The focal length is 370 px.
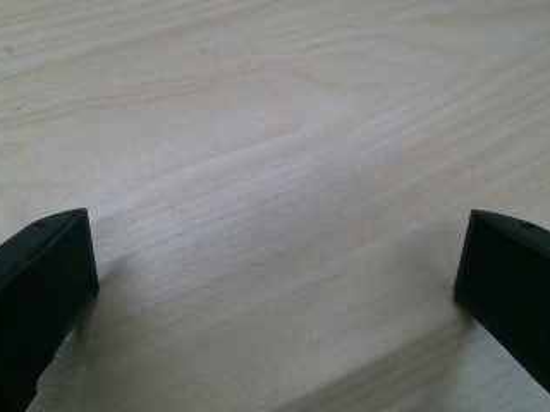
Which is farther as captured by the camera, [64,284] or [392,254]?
[392,254]

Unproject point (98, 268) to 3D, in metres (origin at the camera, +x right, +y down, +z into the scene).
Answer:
(-0.050, 0.018, 0.102)

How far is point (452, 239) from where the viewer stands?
11.3cm

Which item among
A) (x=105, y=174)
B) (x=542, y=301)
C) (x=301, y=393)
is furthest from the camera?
(x=105, y=174)

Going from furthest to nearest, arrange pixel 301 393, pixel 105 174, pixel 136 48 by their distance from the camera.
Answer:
pixel 136 48, pixel 105 174, pixel 301 393

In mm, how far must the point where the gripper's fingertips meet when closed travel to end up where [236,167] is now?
24

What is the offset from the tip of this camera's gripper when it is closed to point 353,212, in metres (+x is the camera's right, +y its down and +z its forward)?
(0.023, -0.006, 0.000)

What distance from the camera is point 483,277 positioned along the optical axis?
8.4 cm

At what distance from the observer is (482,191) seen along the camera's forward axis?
0.120 metres

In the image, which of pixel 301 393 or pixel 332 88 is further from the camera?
pixel 332 88

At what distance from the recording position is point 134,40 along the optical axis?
13.8 centimetres

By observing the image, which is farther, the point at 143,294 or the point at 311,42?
the point at 311,42

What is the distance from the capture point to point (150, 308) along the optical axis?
9.9 centimetres

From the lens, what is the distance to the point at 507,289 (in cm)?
7.8

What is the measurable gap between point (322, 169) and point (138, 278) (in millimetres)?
65

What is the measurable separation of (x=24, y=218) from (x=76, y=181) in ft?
0.061

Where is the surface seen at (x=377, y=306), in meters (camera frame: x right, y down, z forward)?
(0.027, 0.027, 0.103)

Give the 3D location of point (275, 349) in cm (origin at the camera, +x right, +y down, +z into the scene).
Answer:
(0.0, 3.7, 9.7)

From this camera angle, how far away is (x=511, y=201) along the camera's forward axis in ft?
0.391

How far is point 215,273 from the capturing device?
104 mm

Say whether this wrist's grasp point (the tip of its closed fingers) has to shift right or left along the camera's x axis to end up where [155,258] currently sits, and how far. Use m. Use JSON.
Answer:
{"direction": "left", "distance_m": 0.034}

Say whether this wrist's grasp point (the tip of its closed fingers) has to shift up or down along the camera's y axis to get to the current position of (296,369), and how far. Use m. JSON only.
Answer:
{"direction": "down", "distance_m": 0.034}

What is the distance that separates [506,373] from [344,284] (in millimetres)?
43

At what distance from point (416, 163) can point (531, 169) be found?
36 millimetres

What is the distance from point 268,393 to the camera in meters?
0.093

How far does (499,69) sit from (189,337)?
0.141 metres

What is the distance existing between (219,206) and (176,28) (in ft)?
0.258
